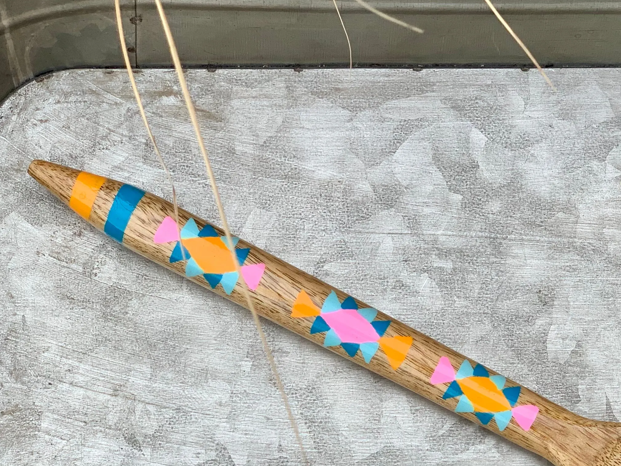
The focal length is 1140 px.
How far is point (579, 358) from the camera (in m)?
0.380
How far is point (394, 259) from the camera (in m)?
0.380
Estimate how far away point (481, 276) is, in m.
0.381
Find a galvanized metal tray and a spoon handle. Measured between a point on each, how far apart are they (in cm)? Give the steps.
Galvanized metal tray: at (458, 32), depth ≈ 37.5 cm
Spoon handle: at (306, 306), depth ≈ 35.5 cm
Gap in the image plane ≈ 10.3 cm
Depth gap = 37.5 - 35.5 = 2.0 cm
Straight-line distance = sqrt(gap in the image plane^2 + depth gap^2) = sqrt(10.3^2 + 2.0^2) = 10.5 cm
